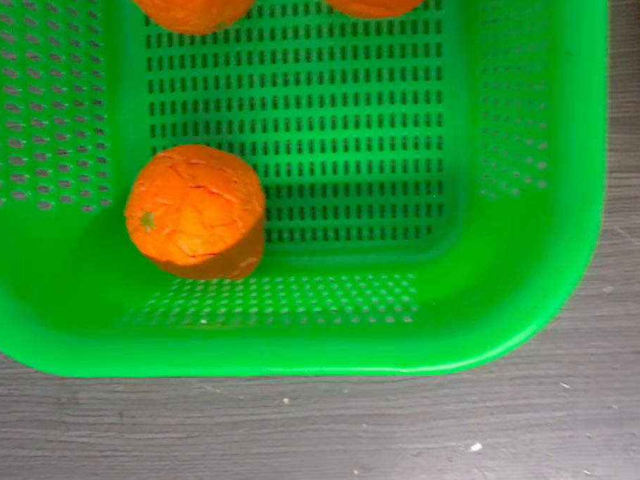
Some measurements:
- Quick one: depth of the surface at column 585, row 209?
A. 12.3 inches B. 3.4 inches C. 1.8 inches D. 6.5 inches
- D.
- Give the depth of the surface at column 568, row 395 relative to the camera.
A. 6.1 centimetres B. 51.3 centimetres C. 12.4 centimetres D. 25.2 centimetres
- D.
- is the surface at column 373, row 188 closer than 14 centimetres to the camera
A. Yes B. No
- B.
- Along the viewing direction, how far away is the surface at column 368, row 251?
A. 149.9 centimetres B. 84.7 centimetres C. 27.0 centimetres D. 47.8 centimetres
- C.
